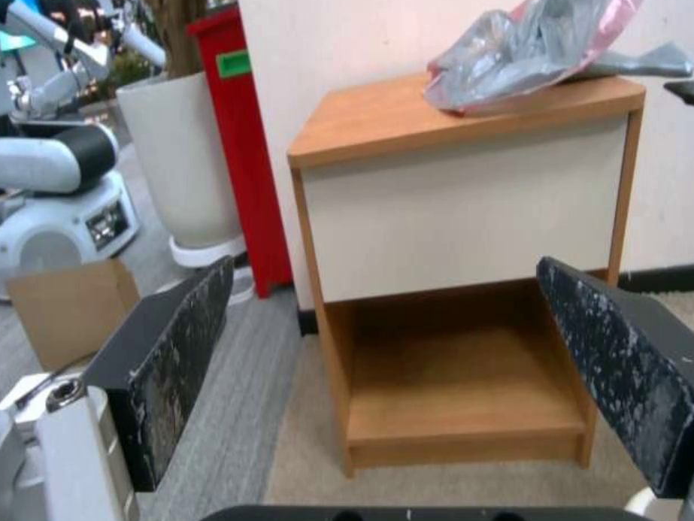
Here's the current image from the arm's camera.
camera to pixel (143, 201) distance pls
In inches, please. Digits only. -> 76.3
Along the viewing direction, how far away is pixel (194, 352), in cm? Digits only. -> 9.7
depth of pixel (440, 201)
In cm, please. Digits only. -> 43.3
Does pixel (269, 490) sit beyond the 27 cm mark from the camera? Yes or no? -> yes
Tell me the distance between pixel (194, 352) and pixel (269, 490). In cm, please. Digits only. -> 62.0
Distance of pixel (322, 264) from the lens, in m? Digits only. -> 0.481
